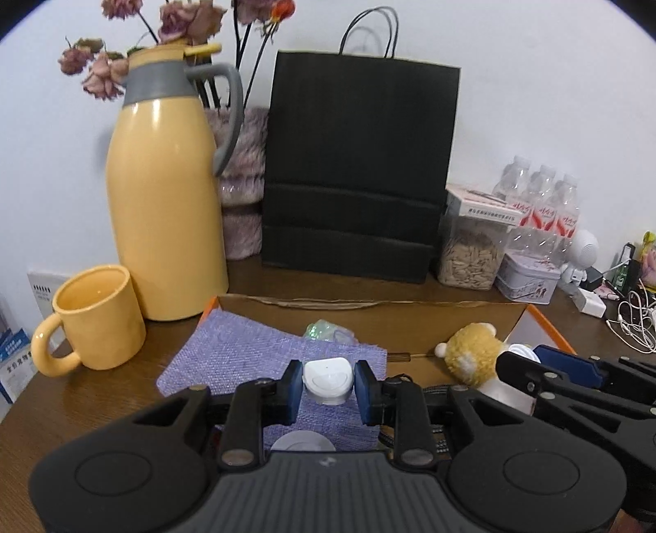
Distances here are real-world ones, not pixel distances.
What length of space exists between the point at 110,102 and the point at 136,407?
636 mm

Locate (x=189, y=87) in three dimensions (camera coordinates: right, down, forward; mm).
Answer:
(-147, -223, 245)

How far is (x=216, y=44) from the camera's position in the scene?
0.216m

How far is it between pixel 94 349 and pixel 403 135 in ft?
1.400

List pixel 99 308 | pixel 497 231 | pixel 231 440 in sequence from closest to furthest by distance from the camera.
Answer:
pixel 231 440 < pixel 99 308 < pixel 497 231

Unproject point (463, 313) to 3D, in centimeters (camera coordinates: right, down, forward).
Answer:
(13.6, 1.8, 28.5)

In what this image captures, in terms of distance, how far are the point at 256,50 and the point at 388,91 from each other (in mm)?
269

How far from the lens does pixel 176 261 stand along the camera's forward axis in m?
0.302

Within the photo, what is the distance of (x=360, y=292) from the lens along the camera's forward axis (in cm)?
41.5

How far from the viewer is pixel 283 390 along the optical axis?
107 millimetres

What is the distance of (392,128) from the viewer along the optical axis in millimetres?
336

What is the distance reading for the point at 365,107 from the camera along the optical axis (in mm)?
328

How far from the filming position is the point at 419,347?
0.301m

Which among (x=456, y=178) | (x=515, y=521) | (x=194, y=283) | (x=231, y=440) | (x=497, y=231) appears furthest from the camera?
(x=456, y=178)

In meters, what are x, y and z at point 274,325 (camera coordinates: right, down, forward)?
(-0.047, 0.027, 0.273)

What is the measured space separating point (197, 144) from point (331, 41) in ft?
1.046

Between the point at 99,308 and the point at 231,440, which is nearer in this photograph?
the point at 231,440

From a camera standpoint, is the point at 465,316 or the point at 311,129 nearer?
the point at 465,316

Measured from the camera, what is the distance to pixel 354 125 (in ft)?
1.121

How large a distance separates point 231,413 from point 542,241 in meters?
0.596

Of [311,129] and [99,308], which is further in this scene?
[311,129]

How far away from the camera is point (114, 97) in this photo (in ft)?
0.915

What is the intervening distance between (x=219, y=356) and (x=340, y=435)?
94 millimetres
